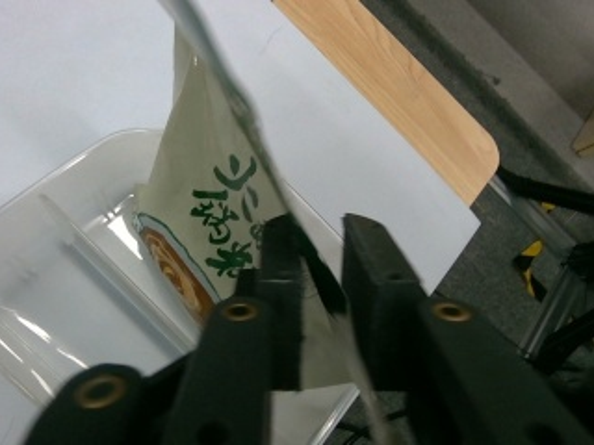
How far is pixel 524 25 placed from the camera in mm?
1382

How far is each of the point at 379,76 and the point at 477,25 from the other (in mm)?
1219

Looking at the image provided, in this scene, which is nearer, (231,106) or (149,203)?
(231,106)

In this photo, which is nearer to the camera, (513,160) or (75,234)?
(75,234)

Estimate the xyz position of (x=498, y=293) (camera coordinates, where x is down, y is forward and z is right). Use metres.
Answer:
(0.189, 1.078, 0.531)

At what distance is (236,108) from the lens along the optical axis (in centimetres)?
10.1

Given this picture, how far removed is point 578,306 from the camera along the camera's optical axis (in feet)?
3.720

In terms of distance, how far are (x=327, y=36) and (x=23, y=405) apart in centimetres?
31.8

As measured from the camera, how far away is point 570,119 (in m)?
1.329

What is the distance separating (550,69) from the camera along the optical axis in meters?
1.364

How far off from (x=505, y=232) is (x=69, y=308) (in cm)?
117.0

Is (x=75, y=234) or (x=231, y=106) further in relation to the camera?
(x=75, y=234)

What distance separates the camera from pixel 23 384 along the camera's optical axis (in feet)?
0.612

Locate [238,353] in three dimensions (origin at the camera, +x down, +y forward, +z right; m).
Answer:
(0.020, 0.060, -0.009)

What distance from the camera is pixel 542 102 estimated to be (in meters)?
1.310

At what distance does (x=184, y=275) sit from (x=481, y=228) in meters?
1.093

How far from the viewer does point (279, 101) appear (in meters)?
0.274
